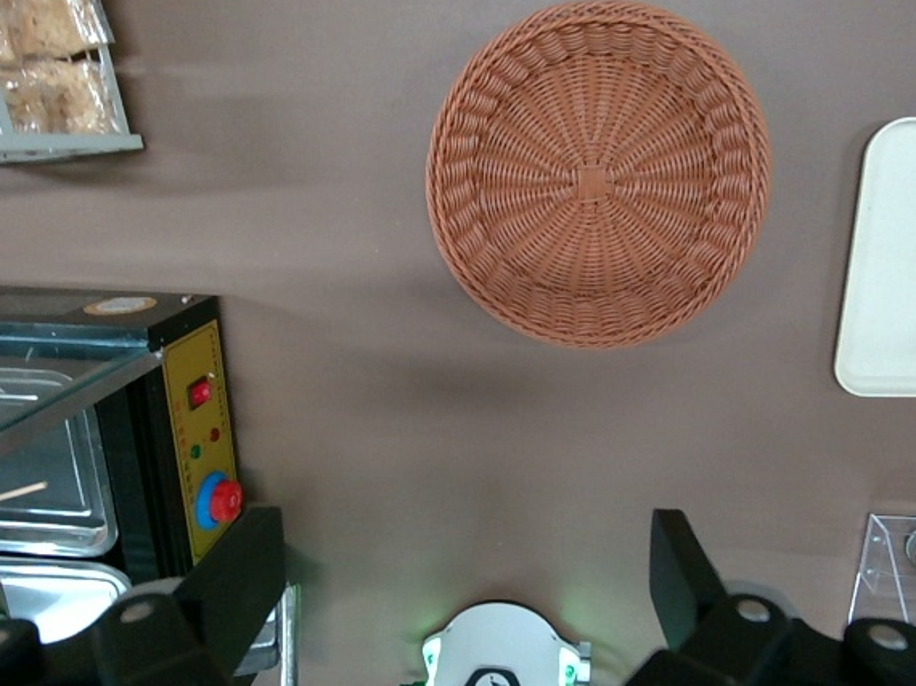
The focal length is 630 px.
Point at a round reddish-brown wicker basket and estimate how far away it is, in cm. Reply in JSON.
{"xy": [598, 156], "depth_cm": 57.0}
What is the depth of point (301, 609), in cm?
75.8
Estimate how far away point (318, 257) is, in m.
0.628
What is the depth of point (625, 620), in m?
0.729
